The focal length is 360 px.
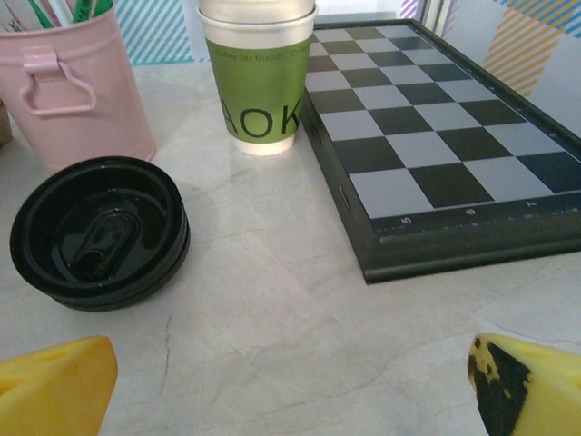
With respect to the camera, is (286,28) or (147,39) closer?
(286,28)

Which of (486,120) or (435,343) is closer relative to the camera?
(435,343)

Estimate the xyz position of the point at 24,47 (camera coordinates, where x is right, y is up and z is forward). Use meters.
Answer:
(-0.153, 0.101, 0.208)

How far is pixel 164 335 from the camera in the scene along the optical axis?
0.638 ft

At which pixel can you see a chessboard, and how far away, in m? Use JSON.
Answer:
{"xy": [436, 136], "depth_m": 0.264}

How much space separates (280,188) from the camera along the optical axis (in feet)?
0.93

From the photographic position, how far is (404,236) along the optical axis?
19.3 cm

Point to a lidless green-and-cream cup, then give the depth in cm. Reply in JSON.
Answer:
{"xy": [258, 77], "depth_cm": 25.8}

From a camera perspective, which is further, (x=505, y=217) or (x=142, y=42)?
(x=142, y=42)

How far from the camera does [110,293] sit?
176 mm

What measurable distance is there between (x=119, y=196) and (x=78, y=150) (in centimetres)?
6.7

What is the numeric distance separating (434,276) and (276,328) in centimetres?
10.5

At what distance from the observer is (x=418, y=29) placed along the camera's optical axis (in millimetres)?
430

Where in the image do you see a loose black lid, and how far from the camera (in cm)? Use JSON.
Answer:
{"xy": [100, 232], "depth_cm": 21.2}

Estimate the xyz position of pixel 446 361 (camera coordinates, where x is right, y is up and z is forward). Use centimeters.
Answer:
(8.3, -7.4, 18.5)

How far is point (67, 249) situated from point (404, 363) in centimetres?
19.8

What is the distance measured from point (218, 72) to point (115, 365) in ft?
0.76

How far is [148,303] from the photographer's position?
0.685ft

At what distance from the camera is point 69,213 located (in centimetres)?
21.8

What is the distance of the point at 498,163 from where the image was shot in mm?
240
